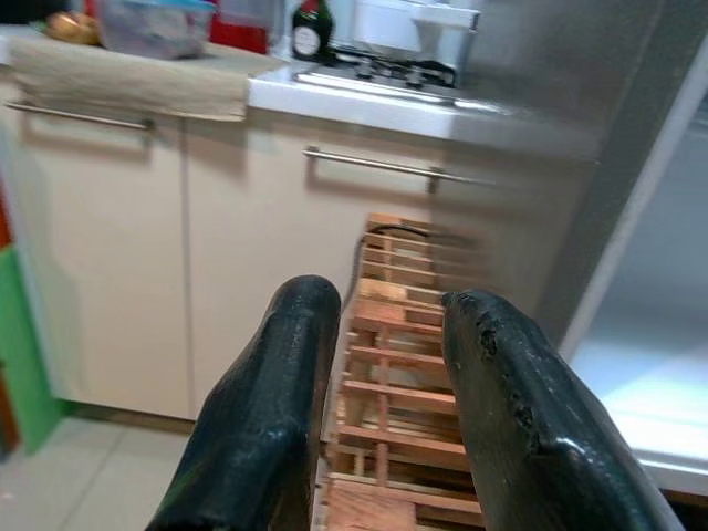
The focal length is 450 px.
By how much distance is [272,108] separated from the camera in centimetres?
63.4

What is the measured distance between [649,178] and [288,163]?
1.778ft

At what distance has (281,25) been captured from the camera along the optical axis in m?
1.010

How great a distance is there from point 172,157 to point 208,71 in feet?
0.482

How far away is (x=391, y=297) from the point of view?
1.612 feet

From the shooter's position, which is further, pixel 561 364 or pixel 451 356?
pixel 451 356

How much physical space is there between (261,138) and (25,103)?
35.9cm

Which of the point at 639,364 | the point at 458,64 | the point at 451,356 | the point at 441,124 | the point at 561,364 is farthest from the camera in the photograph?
the point at 458,64

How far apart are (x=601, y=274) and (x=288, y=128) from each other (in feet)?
1.707

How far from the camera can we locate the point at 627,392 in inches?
13.35

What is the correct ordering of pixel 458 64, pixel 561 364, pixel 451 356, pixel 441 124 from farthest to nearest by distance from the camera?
pixel 458 64, pixel 441 124, pixel 451 356, pixel 561 364

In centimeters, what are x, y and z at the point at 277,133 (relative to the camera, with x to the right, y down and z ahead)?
(-11.6, -18.8, 66.0)

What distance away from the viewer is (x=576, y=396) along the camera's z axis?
2.46 inches

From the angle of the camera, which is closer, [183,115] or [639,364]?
[639,364]

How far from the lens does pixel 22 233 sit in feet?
2.557

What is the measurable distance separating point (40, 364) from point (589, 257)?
3.421 feet

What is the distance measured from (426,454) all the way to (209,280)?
0.577m

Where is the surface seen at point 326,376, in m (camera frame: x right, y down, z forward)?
(-0.005, 0.021, 0.081)

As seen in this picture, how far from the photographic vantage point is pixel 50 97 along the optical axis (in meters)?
0.656

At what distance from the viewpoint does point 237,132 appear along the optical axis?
0.664 metres

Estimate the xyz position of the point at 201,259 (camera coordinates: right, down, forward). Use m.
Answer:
(-0.265, -0.002, 0.772)

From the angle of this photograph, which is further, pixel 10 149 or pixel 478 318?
pixel 10 149

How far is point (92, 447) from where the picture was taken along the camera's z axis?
3.120 ft
